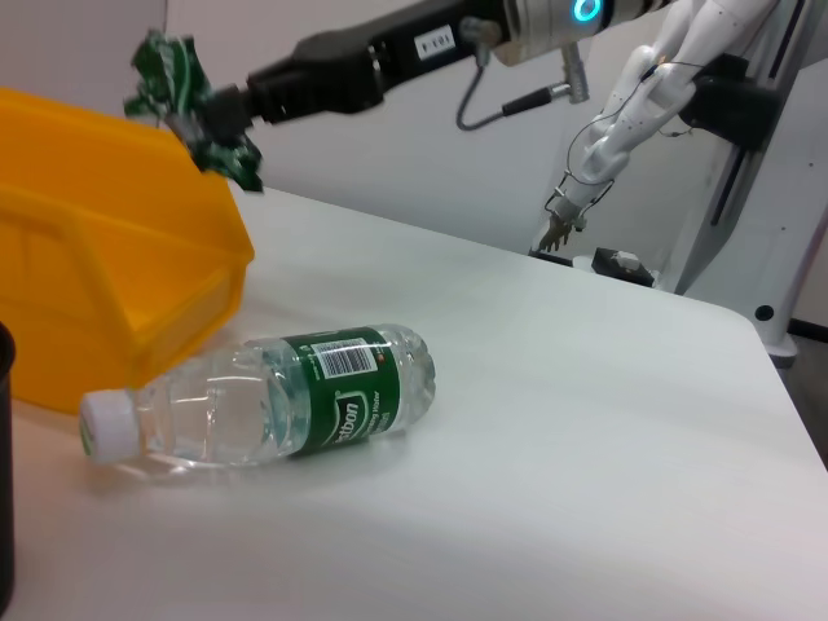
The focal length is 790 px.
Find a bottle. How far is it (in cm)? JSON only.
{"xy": [256, 401], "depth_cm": 37.7}
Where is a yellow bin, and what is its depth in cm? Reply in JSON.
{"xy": [127, 251], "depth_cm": 49.1}
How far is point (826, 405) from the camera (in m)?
2.396
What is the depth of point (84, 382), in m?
0.388
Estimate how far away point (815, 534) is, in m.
0.451
